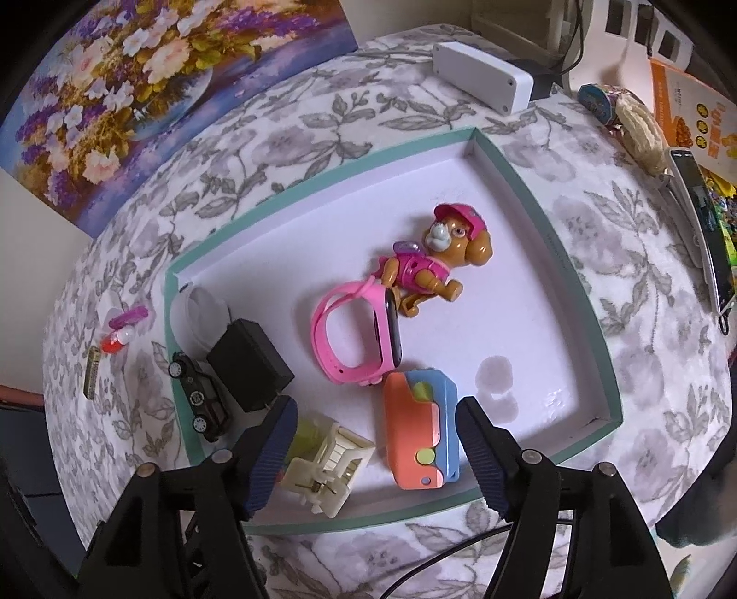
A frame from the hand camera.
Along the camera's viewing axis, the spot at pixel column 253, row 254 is 0.22 m out.
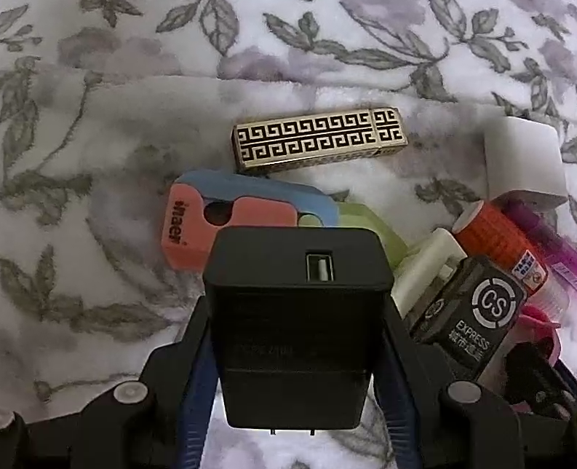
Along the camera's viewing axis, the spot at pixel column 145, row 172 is 0.19 m out.
